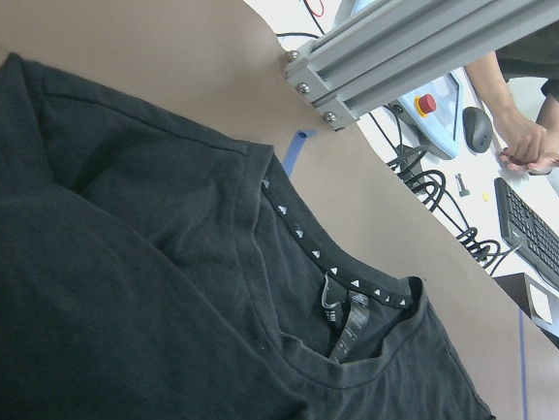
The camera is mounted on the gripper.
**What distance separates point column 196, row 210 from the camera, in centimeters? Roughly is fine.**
I'd estimate 24 cm.

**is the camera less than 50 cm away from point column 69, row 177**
Yes.

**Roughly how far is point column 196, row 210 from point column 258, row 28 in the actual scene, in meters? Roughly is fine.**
The distance is about 0.16 m.

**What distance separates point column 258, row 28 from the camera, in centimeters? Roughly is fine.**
Around 33 cm.

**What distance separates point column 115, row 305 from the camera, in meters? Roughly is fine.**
Looks like 0.18 m.

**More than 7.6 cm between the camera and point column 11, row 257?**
Yes.

